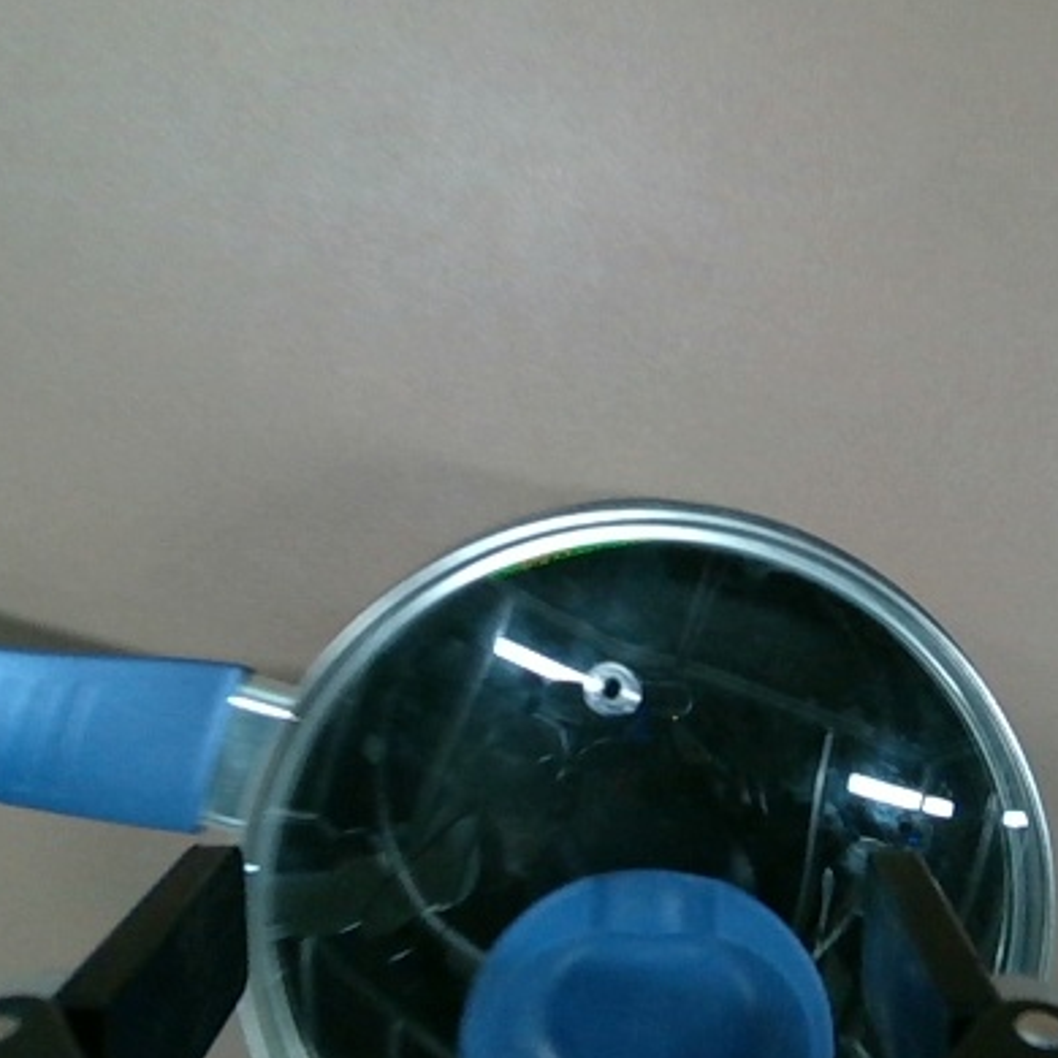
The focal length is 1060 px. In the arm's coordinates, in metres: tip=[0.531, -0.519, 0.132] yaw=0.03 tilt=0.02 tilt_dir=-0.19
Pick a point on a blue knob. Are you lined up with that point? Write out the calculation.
Blue knob: pixel (644, 1015)
Where the gripper would land: (567, 775)
Offset right in the picture ≈ 0.013 m
Offset up in the picture ≈ -0.018 m
Picture right, in the arm's axes = (cos(yaw), sin(yaw)) = (cos(0.03), sin(0.03)) = (1.000, 0.030)
Picture up, in the arm's axes = (-sin(yaw), cos(yaw)) = (-0.030, 1.000)
Move = offset right * picture right + offset up * picture up = 0.013 * (1.000, 0.030) + (-0.018) * (-0.030, 1.000) = (0.014, -0.018) m
Goal = tip + move = (0.531, -0.519) + (0.014, -0.018) = (0.545, -0.537) m
Length of the move = sqrt(0.014^2 + (-0.018)^2) = 0.023 m
Lined up (within 0.02 m)? 0.023 >= 0.02, so no
